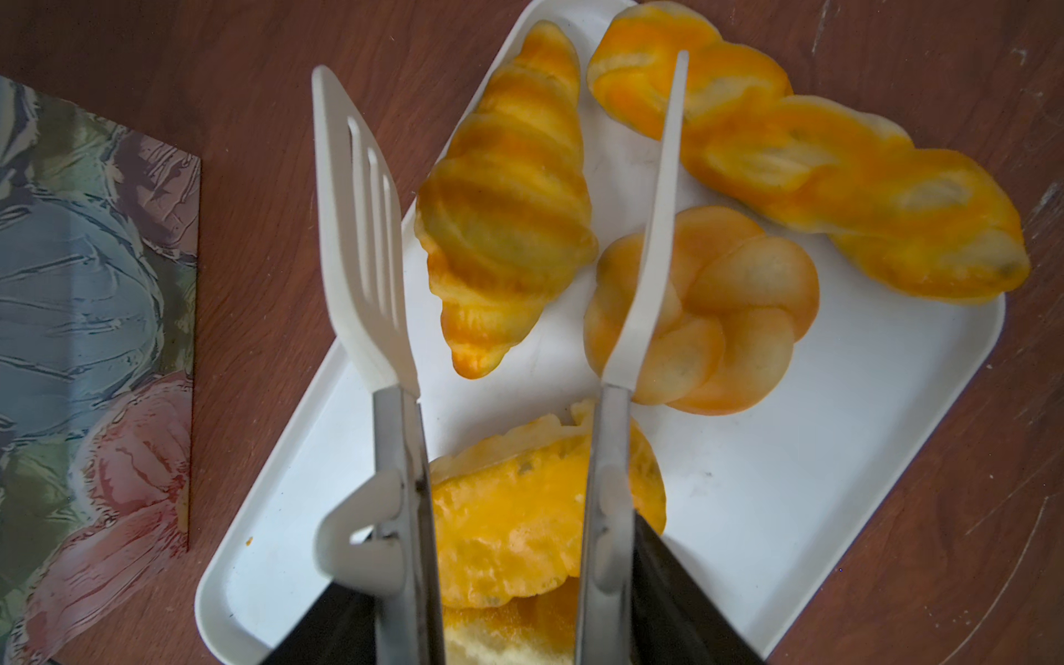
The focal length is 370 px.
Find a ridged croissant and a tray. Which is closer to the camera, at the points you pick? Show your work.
Ridged croissant: at (504, 201), depth ≈ 14.4 cm
Tray: at (781, 474), depth ≈ 19.6 cm
Comparison: 14.4 < 19.6
Answer: ridged croissant
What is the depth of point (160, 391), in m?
0.183
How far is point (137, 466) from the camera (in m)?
0.176
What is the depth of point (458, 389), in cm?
19.6
